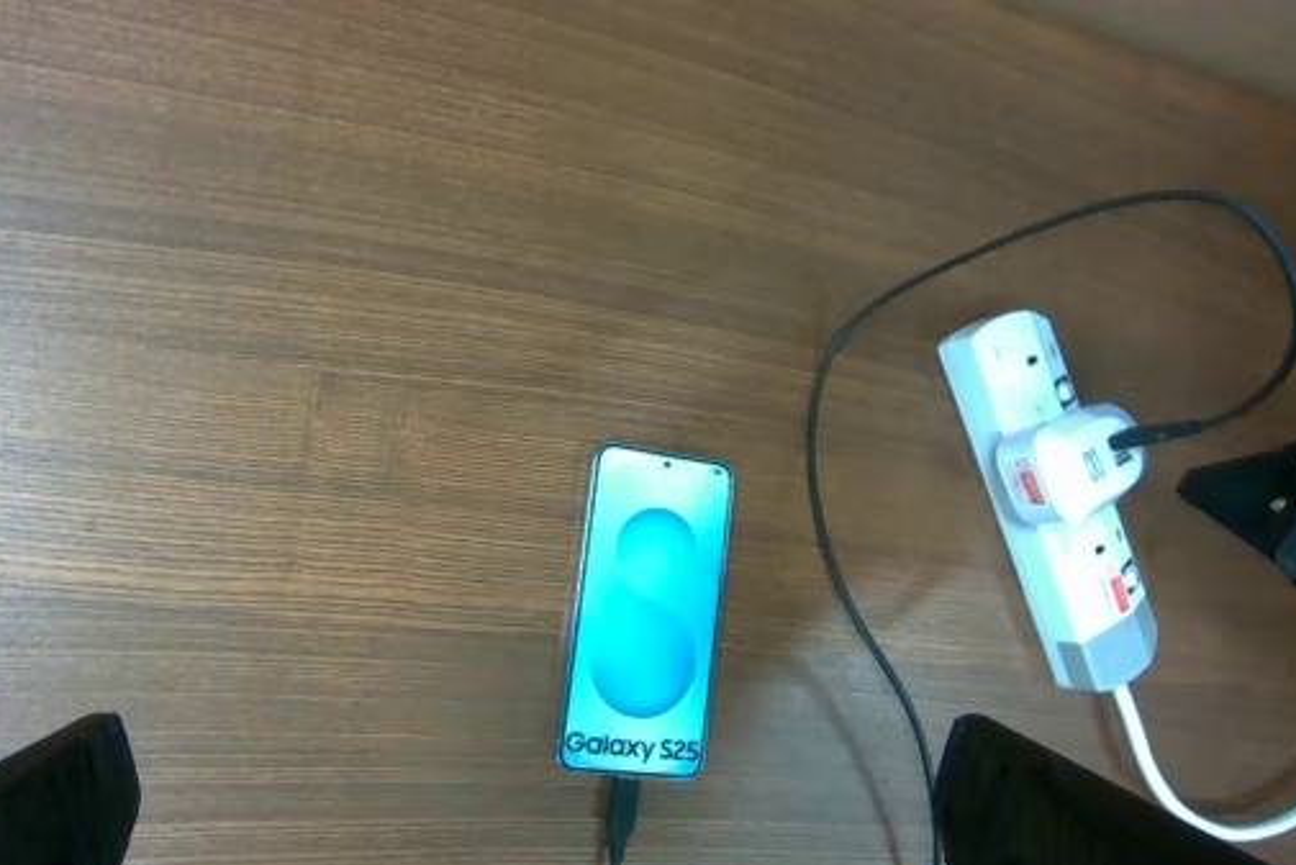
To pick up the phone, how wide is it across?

That'd be about 69 mm.

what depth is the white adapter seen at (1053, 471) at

It's about 400 mm away.

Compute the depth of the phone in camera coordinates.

Around 378 mm.

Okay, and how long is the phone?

My estimate is 146 mm.

